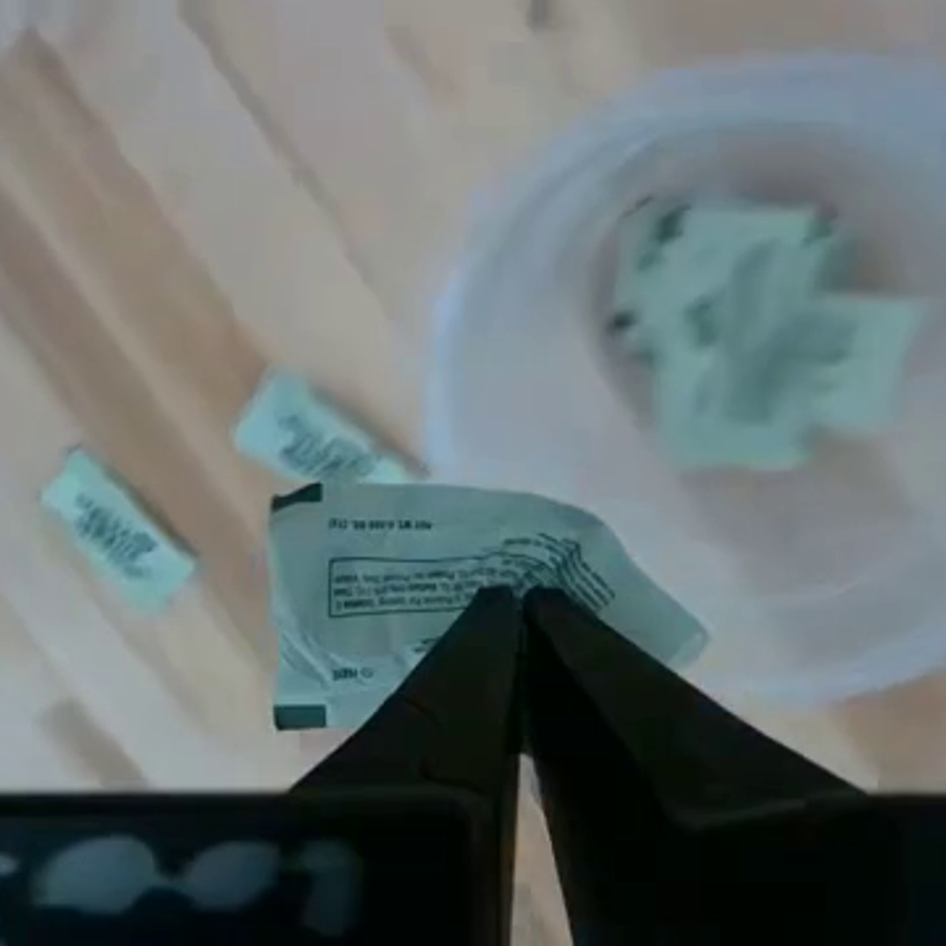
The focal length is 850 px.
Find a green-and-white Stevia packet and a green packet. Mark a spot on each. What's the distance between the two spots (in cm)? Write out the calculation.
Green-and-white Stevia packet: pixel (384, 553), depth: about 11.0 cm
Green packet: pixel (127, 550), depth: about 31.0 cm
Difference across the image: about 11.1 cm
Depth difference = 31.0 - 11.0 = 20.0 cm
Straight-line distance = sqrt(difference across the image^2 + depth difference^2) = sqrt(11.1^2 + 20.0^2) = 22.9 cm
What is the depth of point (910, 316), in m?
0.193
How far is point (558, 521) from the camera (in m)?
0.114
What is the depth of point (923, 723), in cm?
23.1
